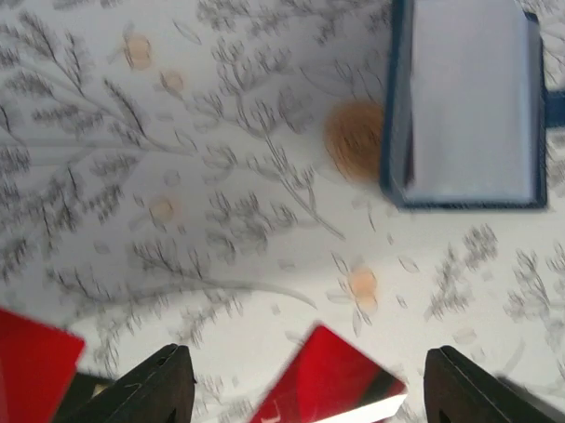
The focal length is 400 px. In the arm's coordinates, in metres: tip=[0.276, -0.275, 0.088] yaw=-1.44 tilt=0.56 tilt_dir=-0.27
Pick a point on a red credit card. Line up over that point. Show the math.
Red credit card: pixel (326, 402)
Spot straight below the gripper: (267, 315)
Gap right in the image ≈ 0.025 m
Gap up in the image ≈ -0.040 m
Image right, in the arm's axes = (cos(yaw), sin(yaw)) = (cos(-1.44), sin(-1.44)) = (0.130, -0.991)
Image up, in the arm's axes = (-sin(yaw), cos(yaw)) = (0.991, 0.130)
Move = gap right × image right + gap up × image up = 0.025 × (0.130, -0.991) + (-0.040) × (0.991, 0.130) = (-0.036, -0.030) m
Goal = tip + move = (0.276, -0.275) + (-0.036, -0.030) = (0.240, -0.305) m
Length of the move = √((-0.036)² + (-0.030)²) = 0.047 m
Lined up already (within 0.02 m)? 0.047 ≥ 0.02, so no
